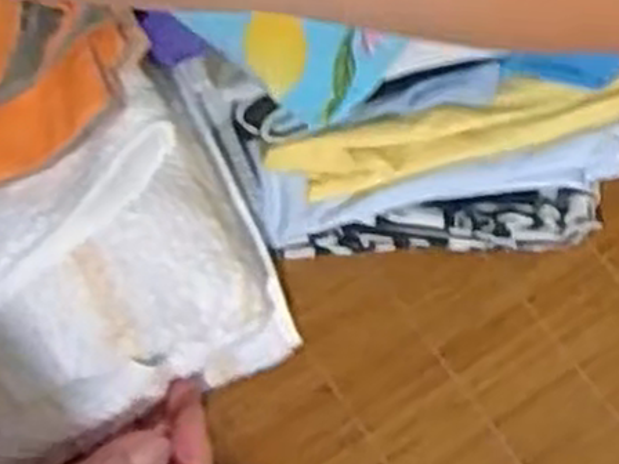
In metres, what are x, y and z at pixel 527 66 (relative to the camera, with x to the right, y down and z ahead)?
(0.103, -0.078, 0.482)

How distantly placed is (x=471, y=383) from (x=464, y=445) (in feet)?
0.10

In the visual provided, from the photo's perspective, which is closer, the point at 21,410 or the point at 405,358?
the point at 21,410

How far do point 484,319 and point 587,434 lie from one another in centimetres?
7.2

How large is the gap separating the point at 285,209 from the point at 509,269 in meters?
0.11

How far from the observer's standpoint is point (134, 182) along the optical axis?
0.40 meters

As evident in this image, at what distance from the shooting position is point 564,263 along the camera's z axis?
513 millimetres

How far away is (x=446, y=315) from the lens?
19.72 inches

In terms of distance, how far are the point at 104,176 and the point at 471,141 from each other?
0.586ft

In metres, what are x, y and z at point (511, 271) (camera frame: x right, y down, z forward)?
(0.100, 0.020, 0.511)

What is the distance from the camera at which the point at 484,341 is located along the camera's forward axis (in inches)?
19.48

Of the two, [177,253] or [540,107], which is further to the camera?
[540,107]

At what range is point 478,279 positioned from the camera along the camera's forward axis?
0.51m

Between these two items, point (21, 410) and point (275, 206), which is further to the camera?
point (275, 206)

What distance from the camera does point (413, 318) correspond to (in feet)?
1.64

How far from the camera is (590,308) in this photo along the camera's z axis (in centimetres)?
50.1

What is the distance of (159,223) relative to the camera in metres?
0.41

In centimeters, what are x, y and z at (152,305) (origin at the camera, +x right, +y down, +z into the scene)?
(-5.8, 2.8, 40.9)

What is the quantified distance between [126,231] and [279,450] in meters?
0.13

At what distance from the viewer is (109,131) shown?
393mm

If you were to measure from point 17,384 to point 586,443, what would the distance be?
24.4cm
